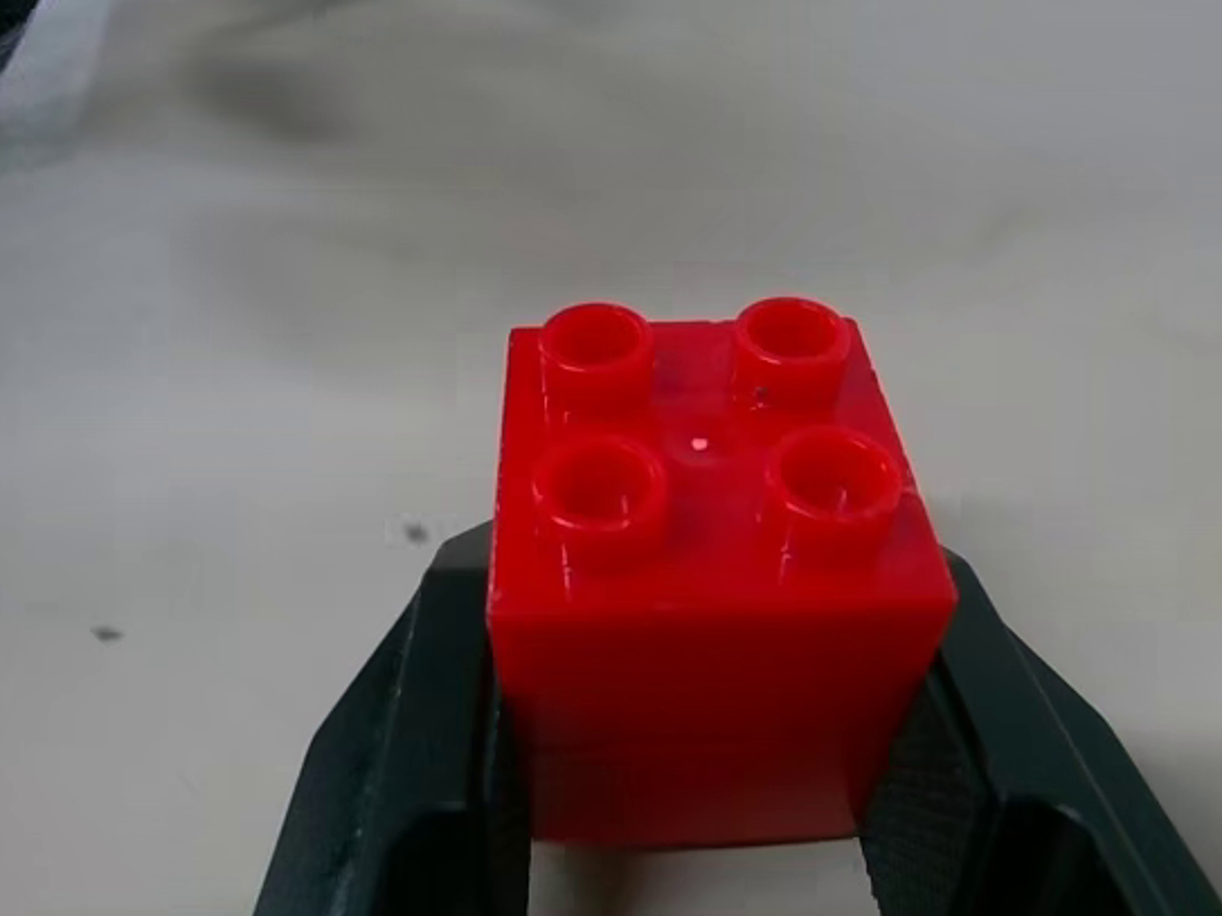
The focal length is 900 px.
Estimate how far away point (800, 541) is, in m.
0.061
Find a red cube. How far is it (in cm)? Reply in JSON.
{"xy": [723, 597], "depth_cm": 6.1}
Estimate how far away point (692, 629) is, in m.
0.061
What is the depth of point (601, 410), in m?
0.073
